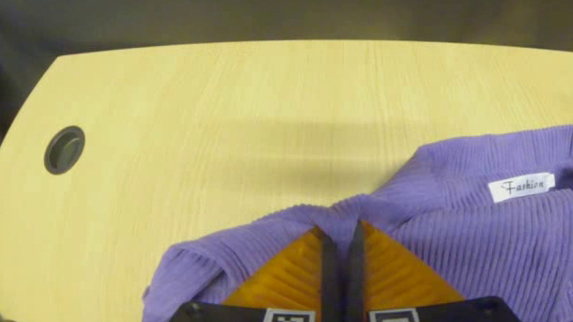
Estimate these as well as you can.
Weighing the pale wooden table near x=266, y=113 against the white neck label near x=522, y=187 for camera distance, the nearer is the white neck label.
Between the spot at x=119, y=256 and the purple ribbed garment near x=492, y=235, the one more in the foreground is the purple ribbed garment near x=492, y=235.
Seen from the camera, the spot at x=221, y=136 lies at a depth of 230 mm.
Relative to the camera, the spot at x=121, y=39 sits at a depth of 312 mm.
